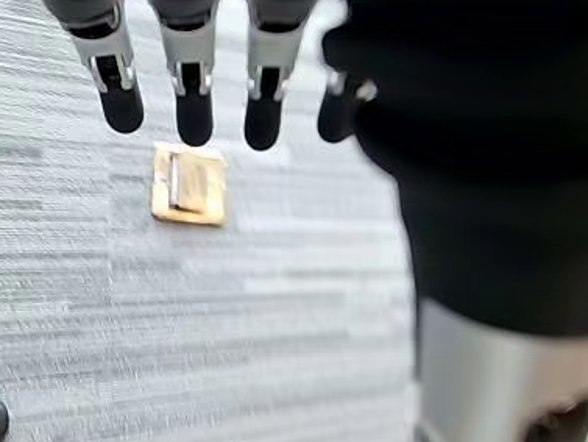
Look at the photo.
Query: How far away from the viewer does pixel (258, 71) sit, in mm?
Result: That's 162 millimetres.
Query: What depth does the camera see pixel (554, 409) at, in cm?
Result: Approximately 6.5 centimetres.
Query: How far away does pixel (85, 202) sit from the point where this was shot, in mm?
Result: Pixel (85, 202) sits about 612 millimetres away.
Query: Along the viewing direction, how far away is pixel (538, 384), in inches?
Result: I'd say 2.5 inches.
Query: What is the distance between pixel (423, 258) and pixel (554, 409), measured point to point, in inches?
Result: Just about 1.0 inches.
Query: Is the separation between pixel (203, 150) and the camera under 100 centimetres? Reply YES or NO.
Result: YES
